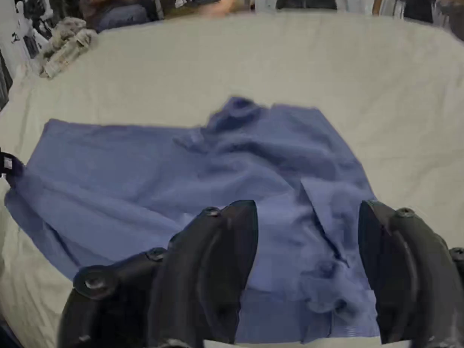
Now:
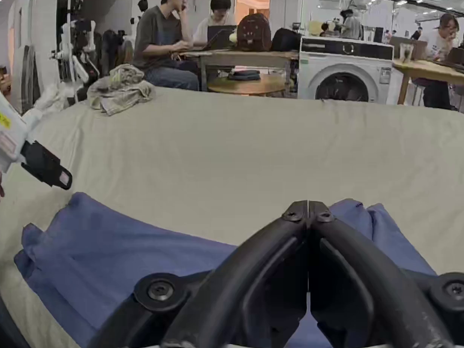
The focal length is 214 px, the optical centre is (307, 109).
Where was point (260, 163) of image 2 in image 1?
[171, 97]
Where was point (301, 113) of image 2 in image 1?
[243, 28]
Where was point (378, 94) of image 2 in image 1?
[347, 4]
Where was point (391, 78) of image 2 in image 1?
out of view
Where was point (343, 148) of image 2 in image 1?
[280, 66]
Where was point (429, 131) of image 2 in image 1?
[402, 45]
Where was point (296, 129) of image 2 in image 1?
[228, 48]
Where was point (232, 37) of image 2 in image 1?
out of view
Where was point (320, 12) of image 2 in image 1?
out of view
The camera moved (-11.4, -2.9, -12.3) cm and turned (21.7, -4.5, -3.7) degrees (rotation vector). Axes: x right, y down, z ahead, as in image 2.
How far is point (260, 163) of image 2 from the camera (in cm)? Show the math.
Match in image 1: (171, 97)
Lens distortion: too large to triangulate
Depth by eye ≈ 46.2 cm
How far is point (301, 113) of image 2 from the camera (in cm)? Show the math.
Match in image 1: (243, 28)
Lens distortion: too large to triangulate
Depth by eye ≈ 79.6 cm
